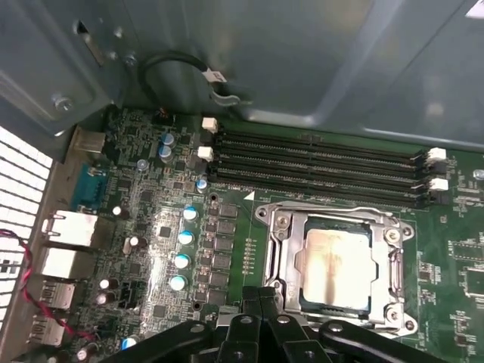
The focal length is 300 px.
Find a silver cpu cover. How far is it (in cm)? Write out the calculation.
Location: (340, 271)
Edges: (265, 263), (402, 274)
Size in the image = √((402 − 265)² + (274 − 263)²) = 137 px
Real size ≈ 8.3 cm
Distance from the camera = focal length × real size / size in the image = 300 × 8.3 / 137 = 18.2 cm
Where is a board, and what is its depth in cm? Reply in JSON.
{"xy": [444, 255], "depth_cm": 18.9}
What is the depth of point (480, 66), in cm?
13.6
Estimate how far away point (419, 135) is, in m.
0.20
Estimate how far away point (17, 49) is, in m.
0.10
